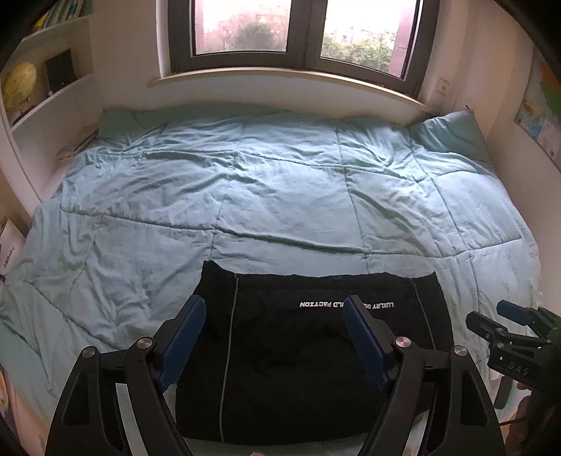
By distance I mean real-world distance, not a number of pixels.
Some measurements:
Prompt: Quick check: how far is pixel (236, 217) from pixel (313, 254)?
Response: 0.220 m

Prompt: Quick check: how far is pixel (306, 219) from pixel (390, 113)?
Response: 0.736 m

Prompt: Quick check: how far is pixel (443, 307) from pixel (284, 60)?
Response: 1.095 m

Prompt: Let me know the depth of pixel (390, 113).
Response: 0.792 m

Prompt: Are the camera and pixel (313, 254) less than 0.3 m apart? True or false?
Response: false

